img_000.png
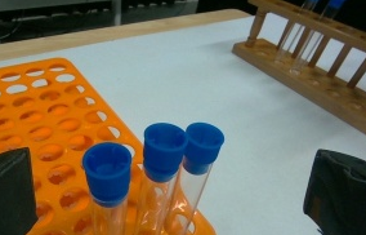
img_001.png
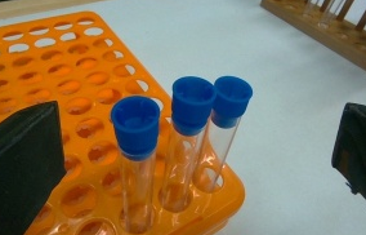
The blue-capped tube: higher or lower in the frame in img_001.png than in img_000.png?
higher
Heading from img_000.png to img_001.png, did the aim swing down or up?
down
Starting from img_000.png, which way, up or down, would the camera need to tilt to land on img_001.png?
down
